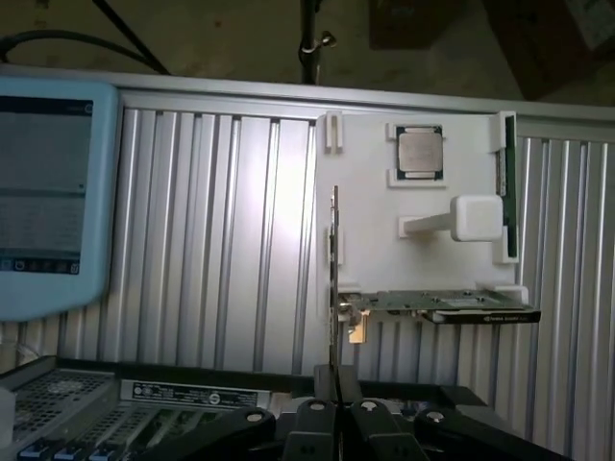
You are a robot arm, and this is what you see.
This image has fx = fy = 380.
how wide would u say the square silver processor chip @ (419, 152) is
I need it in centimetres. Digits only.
4.5
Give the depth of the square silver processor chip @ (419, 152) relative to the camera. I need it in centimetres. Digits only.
36.5
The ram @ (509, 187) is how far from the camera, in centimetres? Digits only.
35.7
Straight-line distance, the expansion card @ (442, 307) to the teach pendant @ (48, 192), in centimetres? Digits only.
36.8
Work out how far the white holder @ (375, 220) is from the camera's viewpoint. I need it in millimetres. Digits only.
375
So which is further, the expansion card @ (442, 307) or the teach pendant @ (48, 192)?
teach pendant
